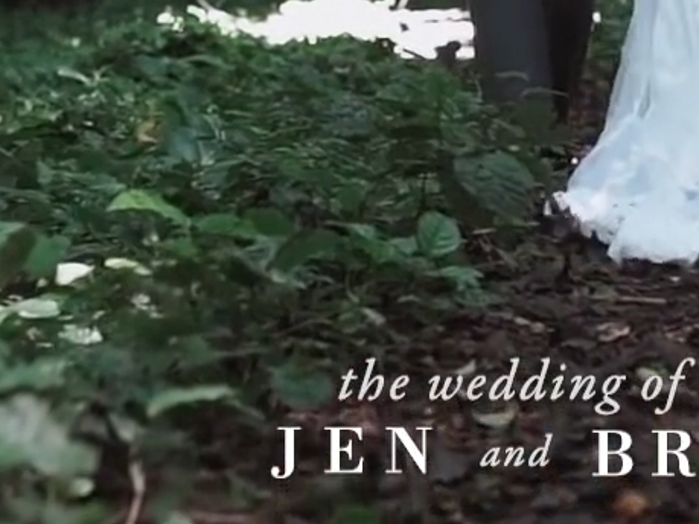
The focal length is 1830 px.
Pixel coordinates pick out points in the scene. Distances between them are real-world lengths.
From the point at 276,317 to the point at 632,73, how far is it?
1311mm

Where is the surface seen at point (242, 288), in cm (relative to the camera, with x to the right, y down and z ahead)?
(-13, 3, 224)

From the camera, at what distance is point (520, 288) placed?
8.85 ft

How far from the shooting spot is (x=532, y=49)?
12.0ft

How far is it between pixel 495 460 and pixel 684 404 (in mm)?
299

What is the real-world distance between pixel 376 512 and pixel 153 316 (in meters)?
0.39

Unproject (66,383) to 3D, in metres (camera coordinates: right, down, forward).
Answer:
(-0.26, 0.11, 1.74)

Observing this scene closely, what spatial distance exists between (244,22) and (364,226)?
4.23 meters

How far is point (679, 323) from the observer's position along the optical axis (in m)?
2.54

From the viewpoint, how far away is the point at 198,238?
2456 millimetres

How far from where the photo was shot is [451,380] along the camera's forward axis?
7.45 ft

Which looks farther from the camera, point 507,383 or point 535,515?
point 507,383

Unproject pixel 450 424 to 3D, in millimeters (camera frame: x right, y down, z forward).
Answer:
(119, 189, 2144)

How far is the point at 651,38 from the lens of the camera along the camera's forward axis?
3337 millimetres

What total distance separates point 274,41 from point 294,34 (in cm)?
33

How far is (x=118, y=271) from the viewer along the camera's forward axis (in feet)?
7.10

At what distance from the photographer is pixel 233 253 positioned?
7.41 ft

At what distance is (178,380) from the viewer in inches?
79.3

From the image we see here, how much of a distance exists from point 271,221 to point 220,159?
77 centimetres
